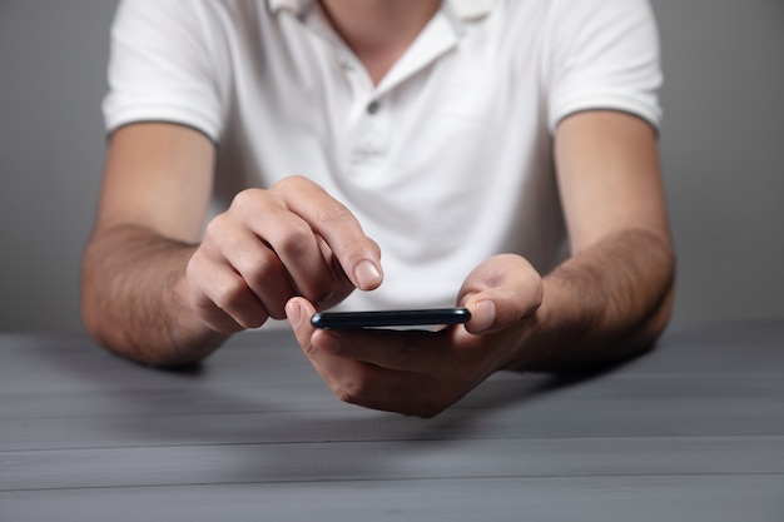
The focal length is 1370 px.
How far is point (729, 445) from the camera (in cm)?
71.9
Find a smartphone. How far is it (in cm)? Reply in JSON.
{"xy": [390, 318], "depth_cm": 65.7}
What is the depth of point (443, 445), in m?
0.719
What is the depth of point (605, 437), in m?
0.732
